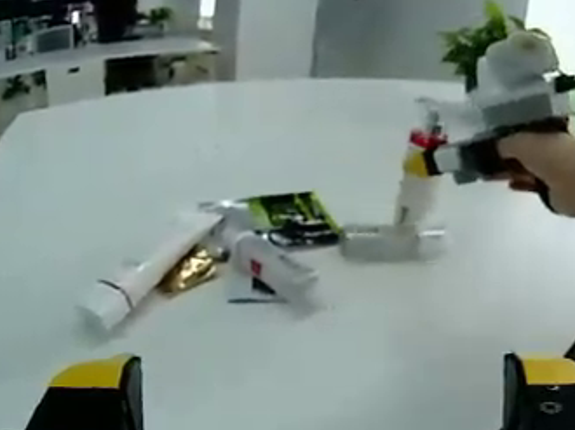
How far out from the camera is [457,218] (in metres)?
0.477

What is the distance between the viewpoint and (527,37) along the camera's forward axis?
0.217 meters

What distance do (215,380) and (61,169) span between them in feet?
1.595

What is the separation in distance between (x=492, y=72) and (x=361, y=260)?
23.4cm

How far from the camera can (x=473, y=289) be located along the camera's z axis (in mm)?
349

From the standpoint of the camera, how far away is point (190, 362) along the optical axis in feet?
0.874

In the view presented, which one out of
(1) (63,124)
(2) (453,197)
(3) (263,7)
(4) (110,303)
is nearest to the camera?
(4) (110,303)

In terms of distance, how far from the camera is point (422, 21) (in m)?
2.484

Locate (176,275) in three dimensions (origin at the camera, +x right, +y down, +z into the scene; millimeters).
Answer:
(-109, 60, 348)

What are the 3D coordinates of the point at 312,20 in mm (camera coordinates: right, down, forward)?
(193, -1647, 2811)

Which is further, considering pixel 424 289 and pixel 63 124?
pixel 63 124

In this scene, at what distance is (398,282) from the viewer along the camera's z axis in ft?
1.181

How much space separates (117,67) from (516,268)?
3.351 m

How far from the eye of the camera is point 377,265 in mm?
384

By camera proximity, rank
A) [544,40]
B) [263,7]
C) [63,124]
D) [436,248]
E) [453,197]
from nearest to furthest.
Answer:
[544,40], [436,248], [453,197], [63,124], [263,7]

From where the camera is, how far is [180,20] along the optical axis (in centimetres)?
428.6

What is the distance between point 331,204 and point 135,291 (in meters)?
0.286

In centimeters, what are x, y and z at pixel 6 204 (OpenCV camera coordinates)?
(-42.9, -1.1, 44.0)

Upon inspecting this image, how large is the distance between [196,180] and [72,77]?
78.36 inches

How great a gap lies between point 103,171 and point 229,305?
1.194 feet

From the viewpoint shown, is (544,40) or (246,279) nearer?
(544,40)

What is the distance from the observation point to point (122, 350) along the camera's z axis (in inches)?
10.51
